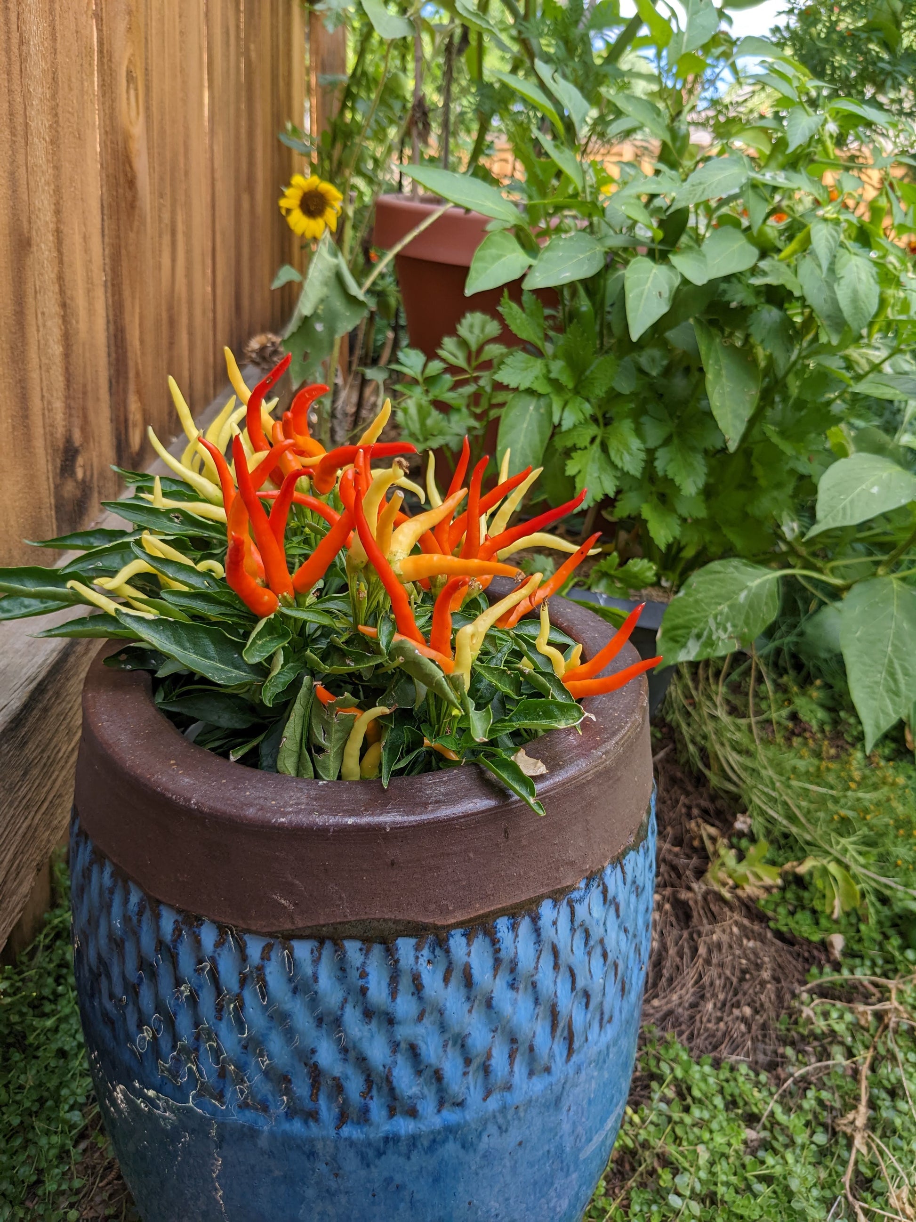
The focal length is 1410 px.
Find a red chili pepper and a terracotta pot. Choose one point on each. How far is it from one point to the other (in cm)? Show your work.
Red chili pepper: pixel (382, 567), depth ≈ 65.3 cm
Terracotta pot: pixel (436, 268), depth ≈ 159.2 cm
Difference in the image plane ≈ 36.6 cm
Depth difference = 159.2 - 65.3 = 93.9 cm
Distance = sqrt(difference in the image plane^2 + depth difference^2) = sqrt(36.6^2 + 93.9^2) = 100.8 cm
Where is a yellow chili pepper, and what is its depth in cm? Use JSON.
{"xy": [547, 648], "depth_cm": 71.9}
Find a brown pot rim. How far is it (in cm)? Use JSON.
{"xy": [358, 822], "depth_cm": 63.0}
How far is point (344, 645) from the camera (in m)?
0.712
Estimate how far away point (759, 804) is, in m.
1.323
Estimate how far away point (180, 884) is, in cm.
65.2
